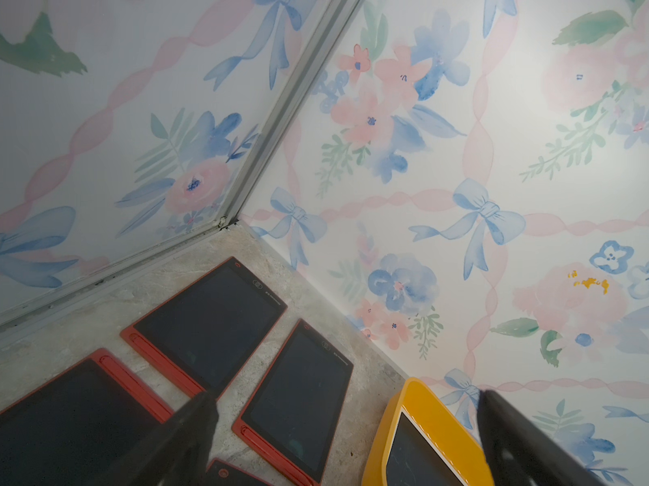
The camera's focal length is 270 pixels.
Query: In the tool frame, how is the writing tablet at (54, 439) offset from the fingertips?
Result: Left: 27.0 centimeters, down: 17.2 centimeters, forward: 8.6 centimeters
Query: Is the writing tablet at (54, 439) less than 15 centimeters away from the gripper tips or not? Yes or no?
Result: No
